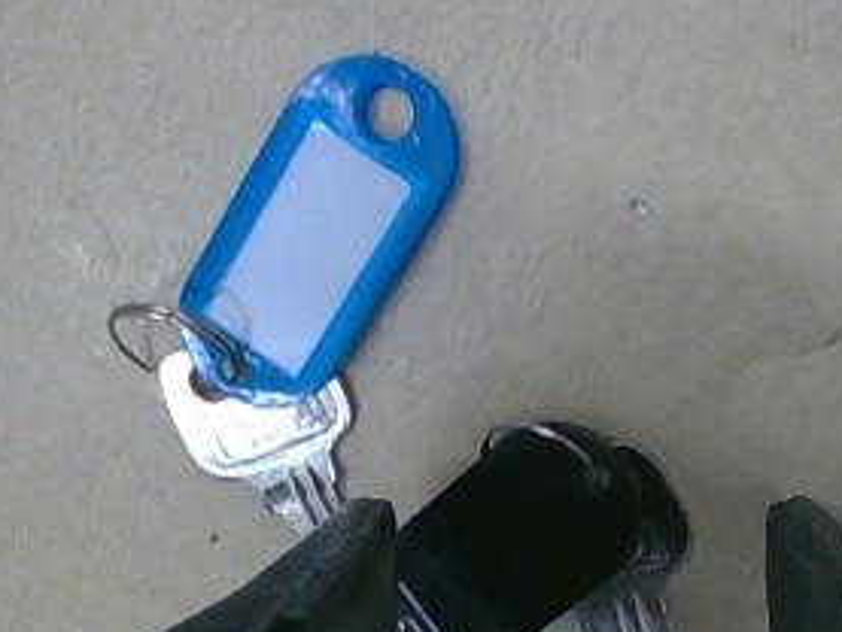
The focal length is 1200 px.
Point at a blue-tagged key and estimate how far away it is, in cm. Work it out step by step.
Location: (329, 220)
Edges: (224, 391), (415, 73)
Span in the image = sqrt((415 - 224)**2 + (391 - 73)**2) = 371 px
Real span ~ 4.9 cm
Distance = focal length * real span / span in the image = 1200 * 4.9 / 371 = 15.8 cm
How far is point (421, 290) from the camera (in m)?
0.152
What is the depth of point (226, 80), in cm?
14.7
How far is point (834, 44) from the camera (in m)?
0.135
